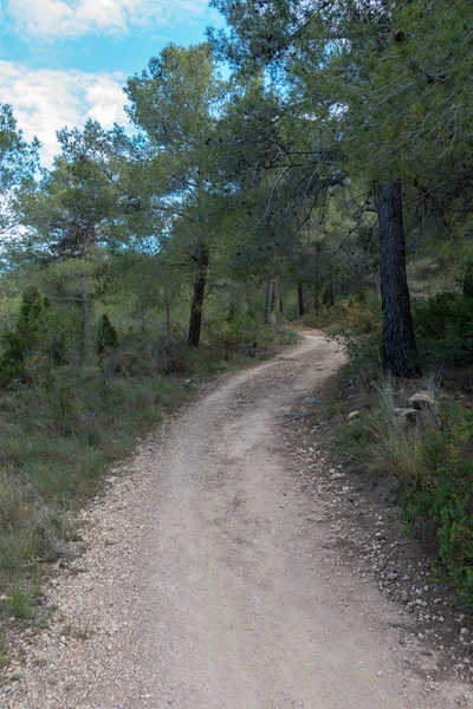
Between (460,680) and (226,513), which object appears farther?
(226,513)

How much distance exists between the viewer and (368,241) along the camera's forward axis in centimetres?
923

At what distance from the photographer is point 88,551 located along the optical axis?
437 centimetres

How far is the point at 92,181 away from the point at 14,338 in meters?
5.37

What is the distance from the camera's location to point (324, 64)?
523cm

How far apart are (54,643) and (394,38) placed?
18.8 feet

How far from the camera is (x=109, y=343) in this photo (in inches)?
656

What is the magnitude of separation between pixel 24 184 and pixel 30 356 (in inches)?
197

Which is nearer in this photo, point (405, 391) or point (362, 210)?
point (405, 391)

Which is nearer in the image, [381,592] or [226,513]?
[381,592]

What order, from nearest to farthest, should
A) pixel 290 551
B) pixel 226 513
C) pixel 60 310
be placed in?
pixel 290 551 → pixel 226 513 → pixel 60 310

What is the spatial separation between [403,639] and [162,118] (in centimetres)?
1284

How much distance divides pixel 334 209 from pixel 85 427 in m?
7.06

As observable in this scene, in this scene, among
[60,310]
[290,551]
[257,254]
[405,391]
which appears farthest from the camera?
[60,310]

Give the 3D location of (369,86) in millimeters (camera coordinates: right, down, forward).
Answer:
(1224, -2464, 4172)

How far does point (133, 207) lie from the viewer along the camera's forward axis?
42.2ft

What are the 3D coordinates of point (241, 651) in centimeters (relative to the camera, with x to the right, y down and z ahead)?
(4, 196, 298)

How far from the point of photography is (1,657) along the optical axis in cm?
297

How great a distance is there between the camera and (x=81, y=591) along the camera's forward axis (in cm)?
373

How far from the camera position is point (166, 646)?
120 inches

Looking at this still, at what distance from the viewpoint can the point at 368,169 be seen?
4.64m

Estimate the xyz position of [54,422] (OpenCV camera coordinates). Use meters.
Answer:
(-3.27, 1.22, 8.16)

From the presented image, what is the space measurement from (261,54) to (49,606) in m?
7.43
